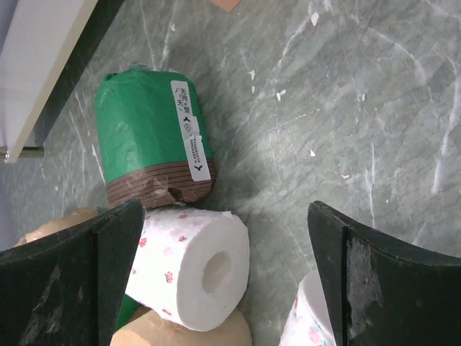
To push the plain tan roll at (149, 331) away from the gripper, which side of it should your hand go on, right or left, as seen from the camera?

right

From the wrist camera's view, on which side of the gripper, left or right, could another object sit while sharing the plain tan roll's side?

left

